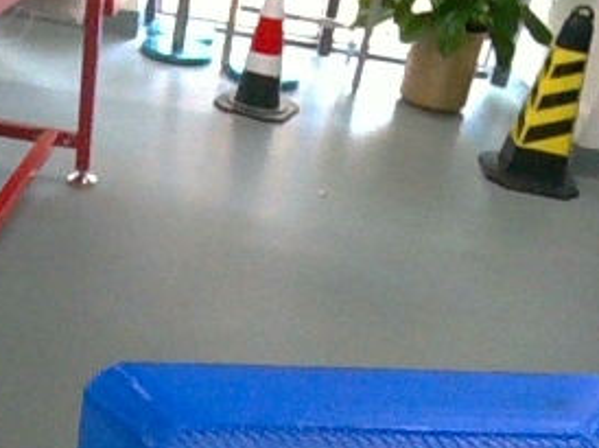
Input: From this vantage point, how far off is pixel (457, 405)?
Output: About 6.7 cm
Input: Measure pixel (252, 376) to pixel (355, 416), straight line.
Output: About 0.9 cm
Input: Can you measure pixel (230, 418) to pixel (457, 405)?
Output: About 1.8 cm
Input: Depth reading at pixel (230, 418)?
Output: About 6.3 cm
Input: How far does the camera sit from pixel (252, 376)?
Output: About 7.0 cm
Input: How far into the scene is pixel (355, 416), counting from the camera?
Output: About 6.5 cm
